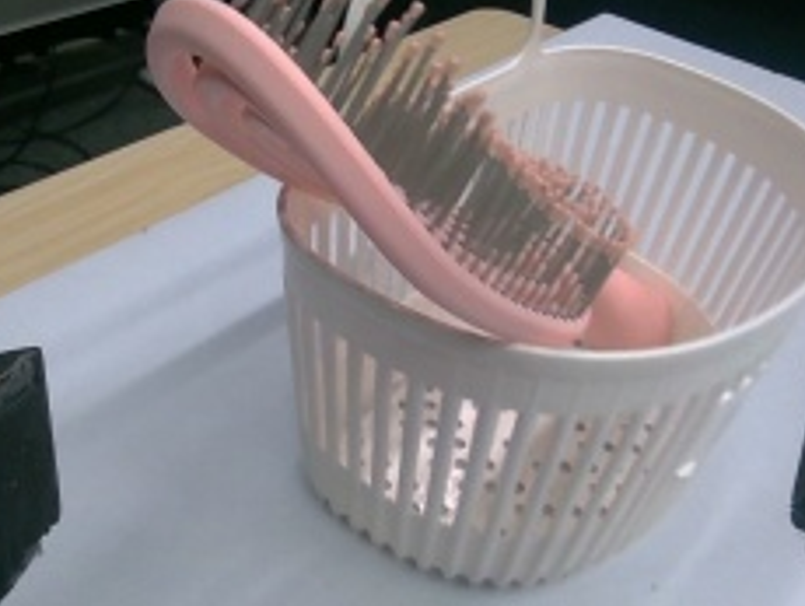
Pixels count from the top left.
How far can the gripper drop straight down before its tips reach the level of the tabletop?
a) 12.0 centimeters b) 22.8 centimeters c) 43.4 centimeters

a

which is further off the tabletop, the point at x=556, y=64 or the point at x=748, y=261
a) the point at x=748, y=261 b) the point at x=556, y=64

b

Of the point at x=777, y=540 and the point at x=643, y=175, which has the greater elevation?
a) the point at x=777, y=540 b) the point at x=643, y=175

b

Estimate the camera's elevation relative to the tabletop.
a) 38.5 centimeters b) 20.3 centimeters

b

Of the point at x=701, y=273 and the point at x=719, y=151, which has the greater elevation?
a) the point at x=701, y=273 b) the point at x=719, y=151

b

